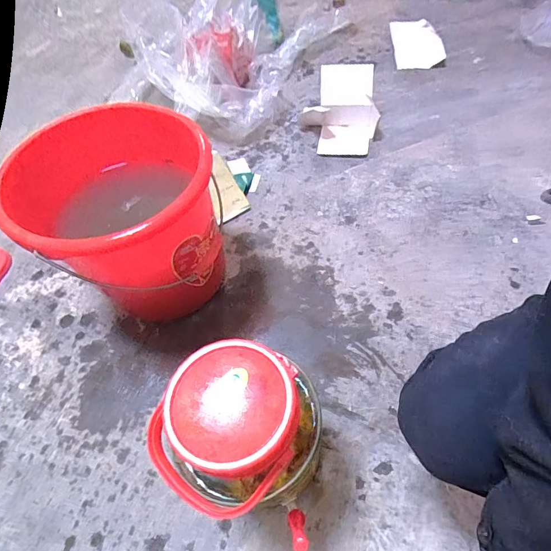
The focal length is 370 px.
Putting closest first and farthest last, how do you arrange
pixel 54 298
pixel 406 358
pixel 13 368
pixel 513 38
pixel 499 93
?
pixel 406 358 → pixel 13 368 → pixel 54 298 → pixel 499 93 → pixel 513 38

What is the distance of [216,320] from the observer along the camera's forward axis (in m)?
0.73

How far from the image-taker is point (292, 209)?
0.90 m

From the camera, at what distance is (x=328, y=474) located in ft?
1.83

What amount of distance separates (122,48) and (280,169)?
30.46 inches

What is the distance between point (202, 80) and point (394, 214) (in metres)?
0.64

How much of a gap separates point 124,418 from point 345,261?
514mm

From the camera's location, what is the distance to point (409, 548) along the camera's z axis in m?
0.49

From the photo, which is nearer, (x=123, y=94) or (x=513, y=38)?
(x=123, y=94)

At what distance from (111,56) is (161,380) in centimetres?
121.1

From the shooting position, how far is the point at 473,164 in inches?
36.60

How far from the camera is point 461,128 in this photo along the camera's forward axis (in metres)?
1.01

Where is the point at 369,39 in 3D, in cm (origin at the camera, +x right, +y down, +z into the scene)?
(33.1, -81.2, 132.1)

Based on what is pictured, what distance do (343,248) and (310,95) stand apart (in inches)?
23.74

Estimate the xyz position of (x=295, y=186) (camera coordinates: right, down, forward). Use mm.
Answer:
(55, -218, 938)

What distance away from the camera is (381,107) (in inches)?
44.22

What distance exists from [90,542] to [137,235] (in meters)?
0.46

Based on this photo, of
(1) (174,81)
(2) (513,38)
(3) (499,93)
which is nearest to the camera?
(1) (174,81)

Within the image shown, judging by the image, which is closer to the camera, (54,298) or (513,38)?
(54,298)

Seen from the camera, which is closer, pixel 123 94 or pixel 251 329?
pixel 251 329

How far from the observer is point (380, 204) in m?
0.88

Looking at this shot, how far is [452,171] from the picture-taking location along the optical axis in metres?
0.92

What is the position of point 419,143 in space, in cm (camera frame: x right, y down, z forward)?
(39.4, -35.5, 100.0)
